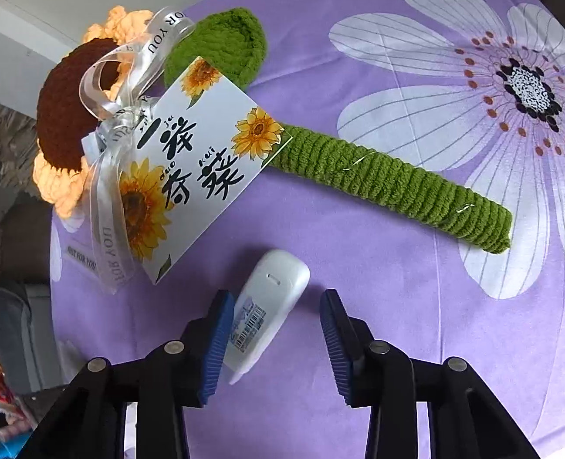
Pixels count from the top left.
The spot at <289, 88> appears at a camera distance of 5.9in.
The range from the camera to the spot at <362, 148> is 4.3in.
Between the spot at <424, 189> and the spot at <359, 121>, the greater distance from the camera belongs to the spot at <359, 121>.
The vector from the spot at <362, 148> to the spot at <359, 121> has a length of 1.3in.
